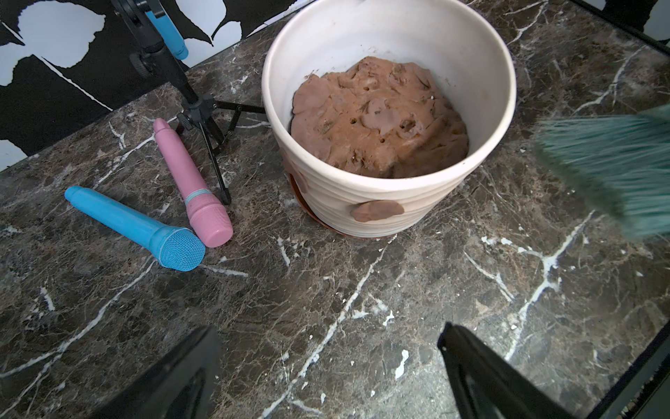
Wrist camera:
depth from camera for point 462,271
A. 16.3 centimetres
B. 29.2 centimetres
B.
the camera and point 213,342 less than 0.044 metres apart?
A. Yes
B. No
B.
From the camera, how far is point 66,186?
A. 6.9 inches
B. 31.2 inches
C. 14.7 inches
C.
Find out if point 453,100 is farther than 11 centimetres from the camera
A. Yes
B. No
A.
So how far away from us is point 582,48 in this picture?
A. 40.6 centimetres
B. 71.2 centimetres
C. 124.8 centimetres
A.
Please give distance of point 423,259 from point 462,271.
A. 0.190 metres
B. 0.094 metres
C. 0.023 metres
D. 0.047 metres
D.
